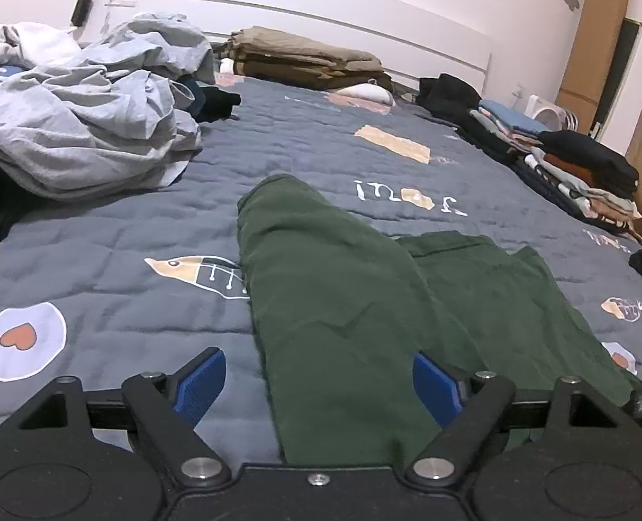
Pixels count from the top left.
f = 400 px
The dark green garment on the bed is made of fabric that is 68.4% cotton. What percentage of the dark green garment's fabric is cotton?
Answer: The dark green garment's fabric is 68.4% cotton.
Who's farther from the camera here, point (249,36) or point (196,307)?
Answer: point (249,36)
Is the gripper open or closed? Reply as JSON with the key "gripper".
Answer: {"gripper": "open"}
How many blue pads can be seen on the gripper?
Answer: Two
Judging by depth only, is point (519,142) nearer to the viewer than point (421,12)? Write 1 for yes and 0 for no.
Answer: 1
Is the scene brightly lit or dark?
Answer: The scene is brightly and fairly evenly lit.
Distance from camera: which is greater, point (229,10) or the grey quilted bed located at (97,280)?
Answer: point (229,10)
